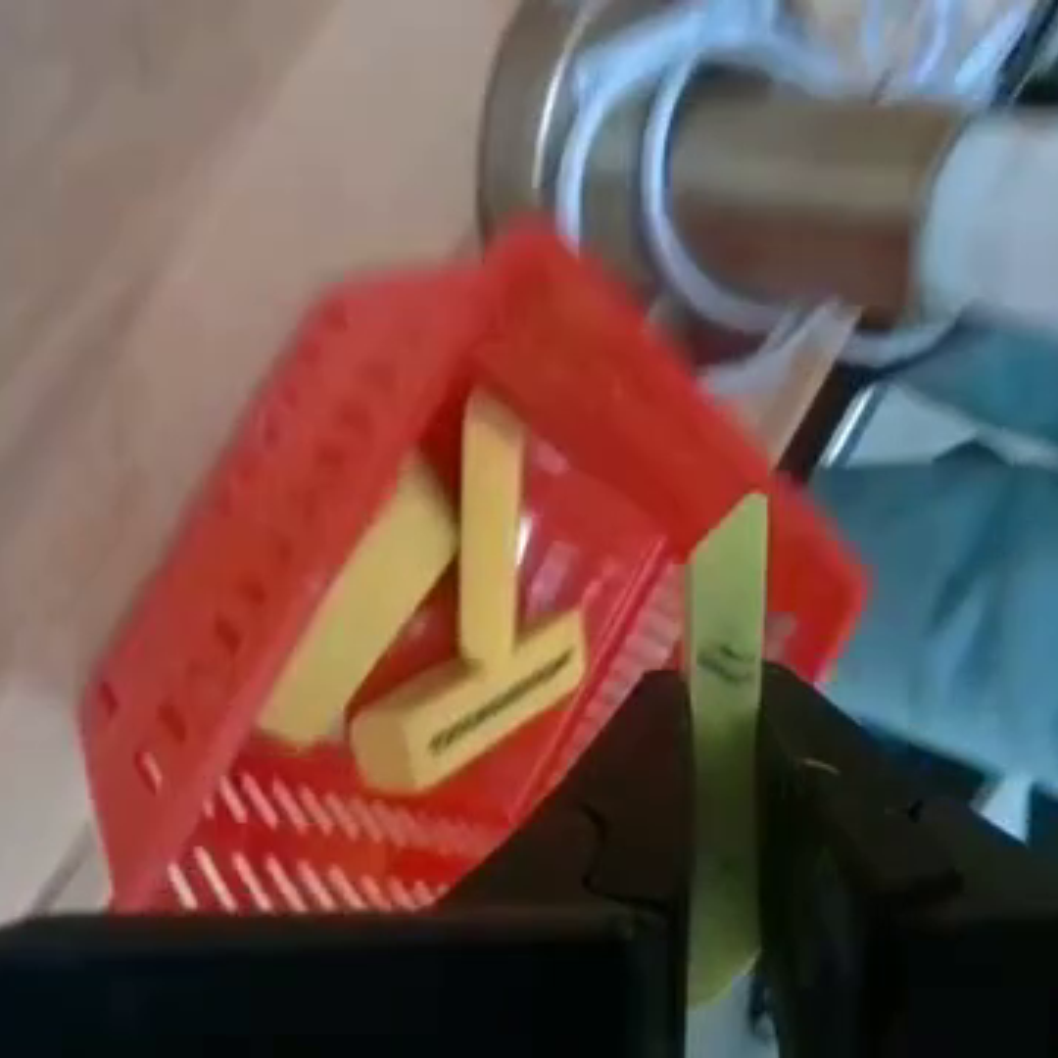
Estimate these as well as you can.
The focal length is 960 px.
Question: How much length does the small yellow block at (x=445, y=718) have?
Answer: 0.062 m.

Question: Tell me the distance between the camera and the small yellow block at (x=445, y=718).
Answer: 0.204 m.

Question: At what distance from the camera does the thin yellow block at (x=492, y=430) appear?
Answer: 0.191 m.

